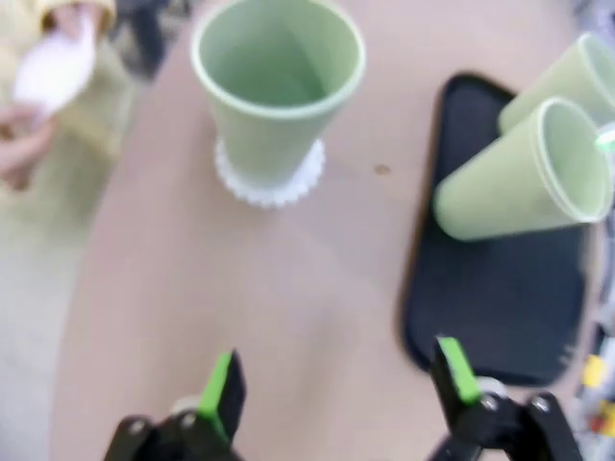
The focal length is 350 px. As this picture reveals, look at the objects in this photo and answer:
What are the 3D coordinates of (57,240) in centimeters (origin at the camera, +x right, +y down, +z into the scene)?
(-91.1, -3.0, 100.4)

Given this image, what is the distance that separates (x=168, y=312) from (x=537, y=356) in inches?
15.94

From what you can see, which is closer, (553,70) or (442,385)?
(442,385)

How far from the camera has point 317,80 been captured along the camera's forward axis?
21.8cm

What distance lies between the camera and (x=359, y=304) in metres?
0.310

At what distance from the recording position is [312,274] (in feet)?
1.000

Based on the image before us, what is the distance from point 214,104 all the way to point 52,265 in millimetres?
1220

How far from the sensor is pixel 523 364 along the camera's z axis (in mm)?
338

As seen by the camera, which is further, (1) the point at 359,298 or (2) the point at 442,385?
(1) the point at 359,298

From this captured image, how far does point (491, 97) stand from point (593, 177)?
212mm

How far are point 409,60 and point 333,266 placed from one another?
260 mm

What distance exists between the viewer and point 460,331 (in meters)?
0.325

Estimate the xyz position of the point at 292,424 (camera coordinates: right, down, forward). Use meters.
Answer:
(-0.019, 0.159, 0.287)

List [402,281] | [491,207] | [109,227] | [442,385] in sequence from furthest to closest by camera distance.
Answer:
[402,281] > [109,227] > [491,207] > [442,385]

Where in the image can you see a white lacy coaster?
[269,187]

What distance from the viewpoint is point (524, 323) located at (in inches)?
13.49

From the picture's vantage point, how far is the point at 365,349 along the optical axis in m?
0.307

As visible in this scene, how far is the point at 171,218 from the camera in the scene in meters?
0.286
